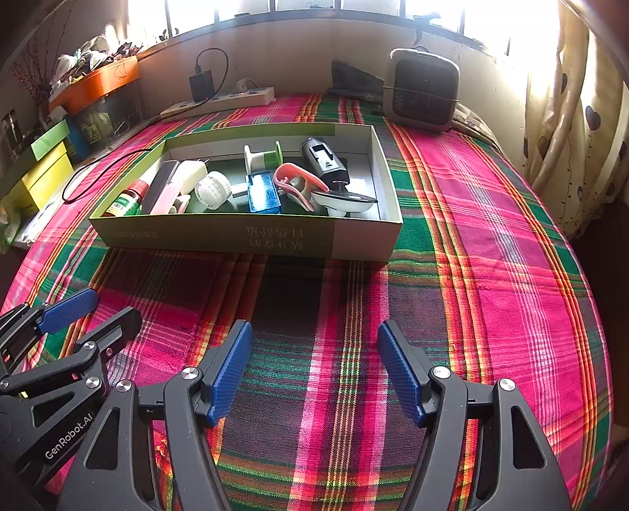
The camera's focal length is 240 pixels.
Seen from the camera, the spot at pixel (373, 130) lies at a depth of 200 millimetres.
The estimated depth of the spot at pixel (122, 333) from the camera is 95 millimetres.
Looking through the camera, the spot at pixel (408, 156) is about 246 millimetres away.
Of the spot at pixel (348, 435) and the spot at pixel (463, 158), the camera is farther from the spot at pixel (463, 158).
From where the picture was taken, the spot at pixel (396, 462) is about 80 millimetres away.
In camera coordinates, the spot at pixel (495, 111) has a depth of 371 millimetres.
